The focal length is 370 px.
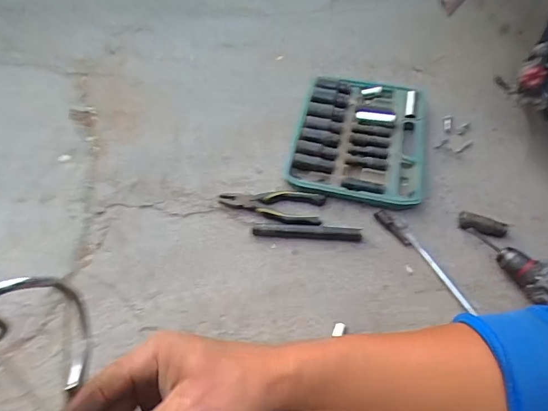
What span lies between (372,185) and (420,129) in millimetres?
187

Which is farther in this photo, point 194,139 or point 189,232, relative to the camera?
point 194,139

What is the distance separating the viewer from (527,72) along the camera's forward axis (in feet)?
2.06

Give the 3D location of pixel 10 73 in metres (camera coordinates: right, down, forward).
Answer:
(-0.651, -0.325, 0.921)

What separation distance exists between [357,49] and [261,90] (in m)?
0.35

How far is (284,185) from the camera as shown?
2.271 feet

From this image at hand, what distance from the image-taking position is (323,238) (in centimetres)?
62.8

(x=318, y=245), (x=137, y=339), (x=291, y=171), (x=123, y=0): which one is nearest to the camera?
(x=137, y=339)

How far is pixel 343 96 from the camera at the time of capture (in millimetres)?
789

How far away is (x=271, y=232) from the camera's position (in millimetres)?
638

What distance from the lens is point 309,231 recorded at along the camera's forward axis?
63.2 cm

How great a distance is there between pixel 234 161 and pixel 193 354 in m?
0.55

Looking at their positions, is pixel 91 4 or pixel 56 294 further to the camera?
pixel 91 4

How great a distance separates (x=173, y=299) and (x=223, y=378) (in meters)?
0.38

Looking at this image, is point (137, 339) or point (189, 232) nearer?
point (137, 339)

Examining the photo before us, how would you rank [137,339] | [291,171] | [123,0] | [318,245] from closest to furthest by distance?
[137,339] → [318,245] → [291,171] → [123,0]

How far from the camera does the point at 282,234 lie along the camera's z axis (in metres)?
0.64

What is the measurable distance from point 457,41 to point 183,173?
0.73 metres

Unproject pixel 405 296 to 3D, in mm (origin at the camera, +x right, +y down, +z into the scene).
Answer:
(206, 142, 578)

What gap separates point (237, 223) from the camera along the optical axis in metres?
0.67

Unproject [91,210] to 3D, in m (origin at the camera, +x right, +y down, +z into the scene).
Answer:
(-0.334, 0.009, 0.683)

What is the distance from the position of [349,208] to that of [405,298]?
180 mm

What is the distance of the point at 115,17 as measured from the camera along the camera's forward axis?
114.0cm
